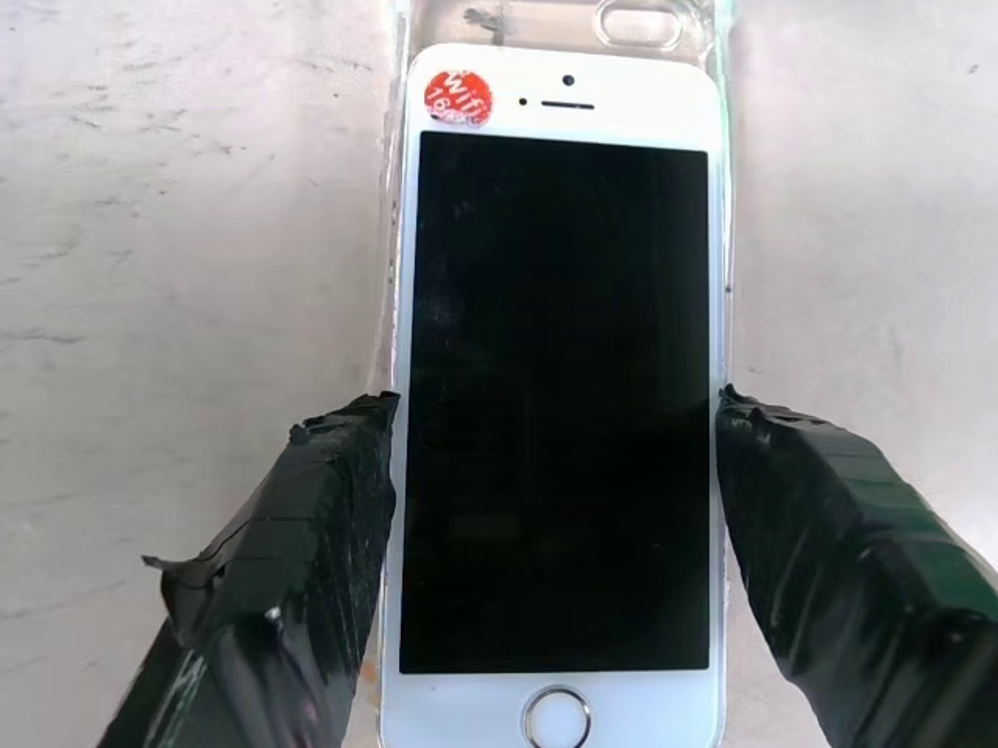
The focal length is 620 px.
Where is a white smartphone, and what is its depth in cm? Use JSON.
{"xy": [552, 390], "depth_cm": 9.8}
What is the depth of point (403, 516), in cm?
9.5
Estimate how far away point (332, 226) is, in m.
0.109
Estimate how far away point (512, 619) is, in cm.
9.4
